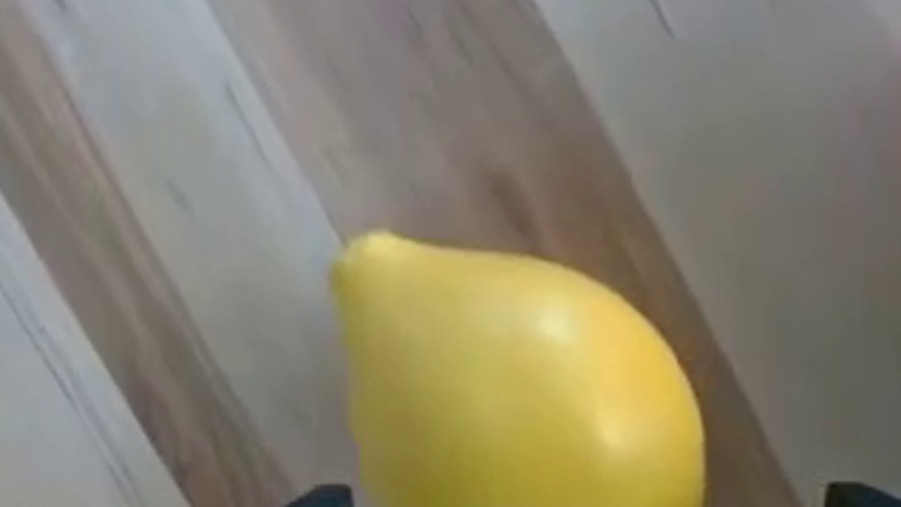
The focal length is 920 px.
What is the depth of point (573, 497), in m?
0.11
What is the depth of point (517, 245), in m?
0.14
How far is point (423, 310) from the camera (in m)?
0.12
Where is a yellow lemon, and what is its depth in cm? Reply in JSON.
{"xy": [525, 420], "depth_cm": 10.9}
